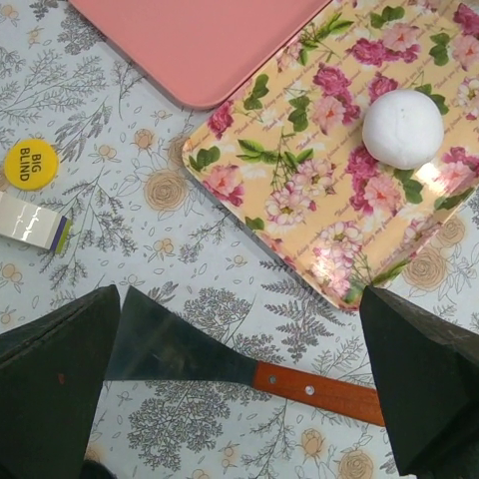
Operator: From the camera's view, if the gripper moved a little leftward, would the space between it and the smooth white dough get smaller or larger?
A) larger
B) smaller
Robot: A
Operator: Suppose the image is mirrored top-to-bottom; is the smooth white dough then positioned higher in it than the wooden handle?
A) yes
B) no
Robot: B
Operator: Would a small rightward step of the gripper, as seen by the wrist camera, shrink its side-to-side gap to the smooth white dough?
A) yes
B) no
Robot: A
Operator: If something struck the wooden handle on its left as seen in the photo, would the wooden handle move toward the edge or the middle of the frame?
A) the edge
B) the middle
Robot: A
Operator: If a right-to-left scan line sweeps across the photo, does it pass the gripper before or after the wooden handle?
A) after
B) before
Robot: A
